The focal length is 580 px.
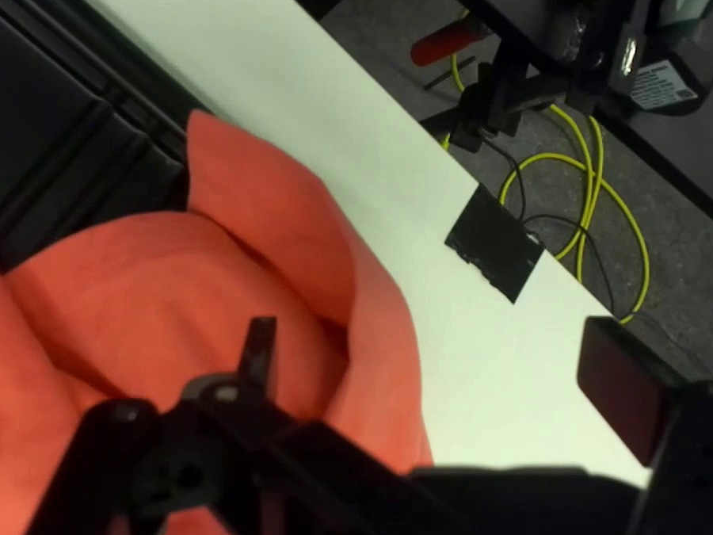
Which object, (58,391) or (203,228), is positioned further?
(203,228)

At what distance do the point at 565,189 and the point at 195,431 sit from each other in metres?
1.282

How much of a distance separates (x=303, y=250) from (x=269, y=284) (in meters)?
0.016

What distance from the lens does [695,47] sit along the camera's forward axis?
31.2 centimetres

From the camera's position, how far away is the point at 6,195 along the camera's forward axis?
190 mm

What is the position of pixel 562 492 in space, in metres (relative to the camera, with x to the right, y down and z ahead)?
(0.032, 0.035, 0.094)

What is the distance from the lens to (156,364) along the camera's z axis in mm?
183

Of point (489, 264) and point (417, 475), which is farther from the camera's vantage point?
point (489, 264)

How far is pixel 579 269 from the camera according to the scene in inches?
50.91

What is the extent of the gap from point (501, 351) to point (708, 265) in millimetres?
1400

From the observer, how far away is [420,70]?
113.7 cm

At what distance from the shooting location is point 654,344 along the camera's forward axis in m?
1.384

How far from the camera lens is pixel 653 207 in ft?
4.520

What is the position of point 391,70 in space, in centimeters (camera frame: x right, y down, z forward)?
(6.5, -37.5, 111.0)

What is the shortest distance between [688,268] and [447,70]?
0.760 metres

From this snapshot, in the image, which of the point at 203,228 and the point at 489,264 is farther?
the point at 489,264

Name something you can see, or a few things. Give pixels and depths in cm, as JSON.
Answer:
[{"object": "black tray", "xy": [49, 130], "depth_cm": 19.5}]

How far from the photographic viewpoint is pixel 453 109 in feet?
1.336
